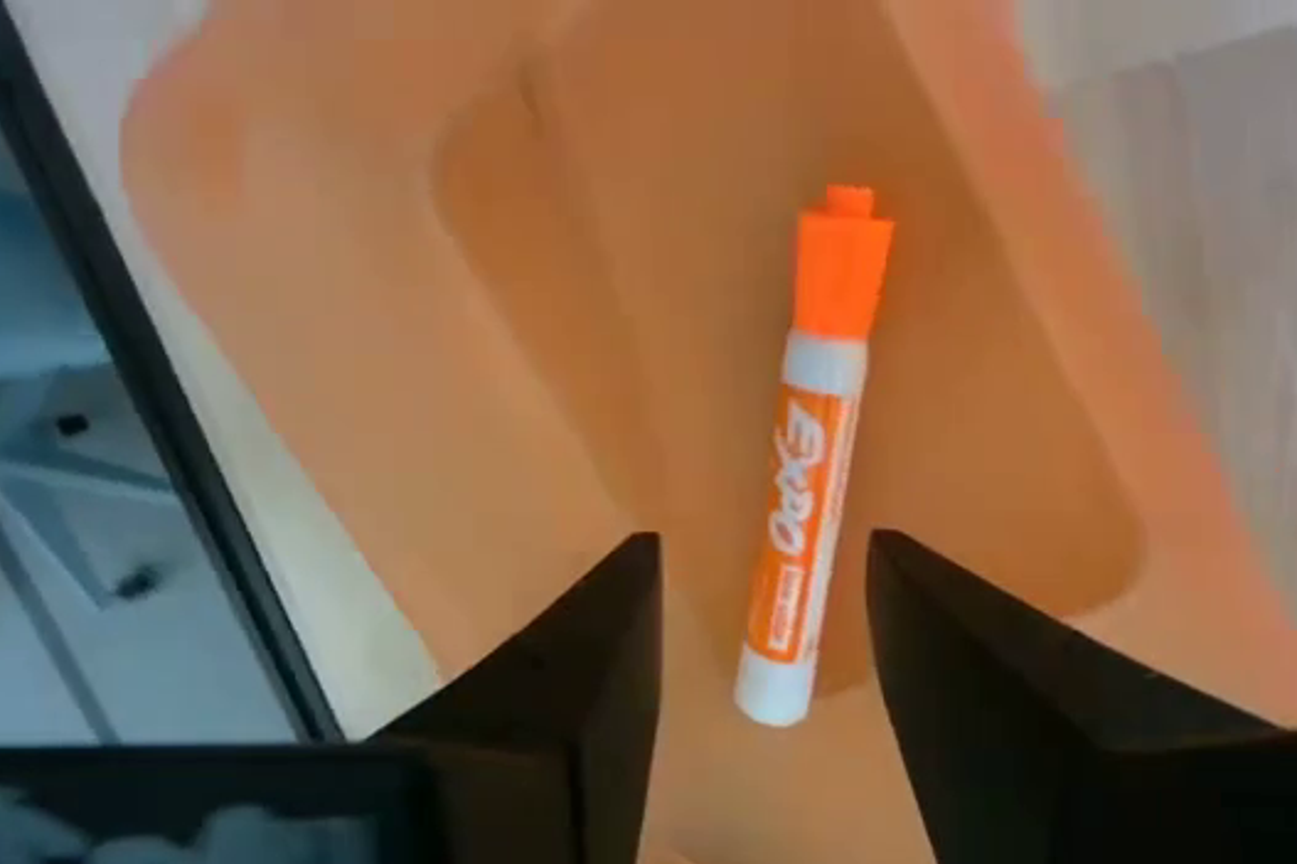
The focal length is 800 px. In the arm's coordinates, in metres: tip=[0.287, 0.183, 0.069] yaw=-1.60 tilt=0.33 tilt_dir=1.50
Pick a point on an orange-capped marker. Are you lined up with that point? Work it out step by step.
Orange-capped marker: pixel (801, 464)
Going straight down, the gripper lands at: (856, 430)
Error right in the image ≈ -0.011 m
Error up in the image ≈ -0.007 m
Image right, in the arm's axes = (cos(yaw), sin(yaw)) = (cos(-1.60), sin(-1.60)) = (-0.029, -1.000)
Image up, in the arm's axes = (-sin(yaw), cos(yaw)) = (1.000, -0.029)
Move = error right · image right + error up · image up = -0.011 · (-0.029, -1.000) + (-0.007) · (1.000, -0.029) = (-0.007, 0.011) m
Target = tip + move = (0.287, 0.183) + (-0.007, 0.011) = (0.280, 0.194) m
Length of the move = √((-0.007)² + 0.011²) = 0.013 m
Lined up (within 0.02 m)? 0.013 < 0.02, so yes
